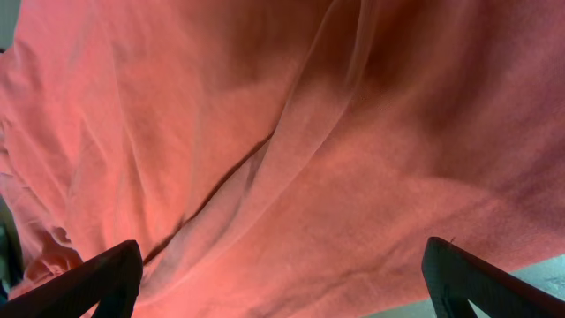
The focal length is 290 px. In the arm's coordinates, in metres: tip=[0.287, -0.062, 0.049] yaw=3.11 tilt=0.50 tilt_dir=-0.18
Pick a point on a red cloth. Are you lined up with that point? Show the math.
Red cloth: at (403, 91)
Spot straight below the gripper: (337, 190)
Error right in the image ≈ 0.024 m
Error up in the image ≈ 0.051 m
Image right, in the arm's axes = (cos(yaw), sin(yaw)) = (cos(3.11), sin(3.11)) = (-1.000, 0.032)
Image up, in the arm's axes = (-sin(yaw), cos(yaw)) = (-0.032, -1.000)
Move = error right × image right + error up × image up = 0.024 × (-1.000, 0.032) + 0.051 × (-0.032, -1.000) = (-0.026, -0.050) m
Target = tip + move = (0.287, -0.062) + (-0.026, -0.050) = (0.261, -0.112) m
Length of the move = √((-0.026)² + (-0.050)²) = 0.056 m
Lined up (within 0.02 m)? 0.056 ≥ 0.02, so no
